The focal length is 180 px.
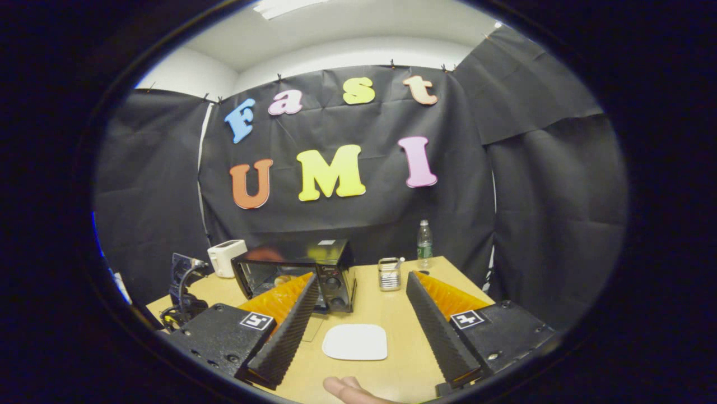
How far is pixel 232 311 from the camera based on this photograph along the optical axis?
0.062 metres

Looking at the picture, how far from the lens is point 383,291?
0.515 meters

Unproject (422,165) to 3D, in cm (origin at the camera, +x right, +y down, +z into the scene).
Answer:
(31.6, -23.0, 85.9)

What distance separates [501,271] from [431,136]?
94.4 cm

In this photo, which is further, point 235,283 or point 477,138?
point 477,138

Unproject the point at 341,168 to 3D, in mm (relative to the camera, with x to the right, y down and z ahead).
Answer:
(-92, -220, 905)

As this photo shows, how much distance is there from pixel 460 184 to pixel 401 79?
85.0cm

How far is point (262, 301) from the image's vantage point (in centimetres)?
8.8

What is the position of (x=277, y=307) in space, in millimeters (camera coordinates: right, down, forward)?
(-50, 70, 85)

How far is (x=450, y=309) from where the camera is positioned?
7.9 centimetres

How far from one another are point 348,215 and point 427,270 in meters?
0.476

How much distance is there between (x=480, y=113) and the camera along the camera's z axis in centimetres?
74.3

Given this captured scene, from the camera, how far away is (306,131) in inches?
35.48

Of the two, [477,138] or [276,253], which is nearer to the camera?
[276,253]

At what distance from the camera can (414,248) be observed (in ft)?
2.839

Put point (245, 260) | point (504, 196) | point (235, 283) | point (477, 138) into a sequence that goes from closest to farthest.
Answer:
1. point (245, 260)
2. point (235, 283)
3. point (504, 196)
4. point (477, 138)

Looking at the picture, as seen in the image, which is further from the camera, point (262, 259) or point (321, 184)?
point (321, 184)

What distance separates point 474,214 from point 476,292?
1.854 feet

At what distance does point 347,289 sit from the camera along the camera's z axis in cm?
39.1

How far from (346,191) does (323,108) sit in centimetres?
58.4

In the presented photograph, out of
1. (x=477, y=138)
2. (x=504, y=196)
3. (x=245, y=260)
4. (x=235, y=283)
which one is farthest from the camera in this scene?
(x=477, y=138)

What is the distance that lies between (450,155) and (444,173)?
13.1 centimetres

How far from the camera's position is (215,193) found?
909mm
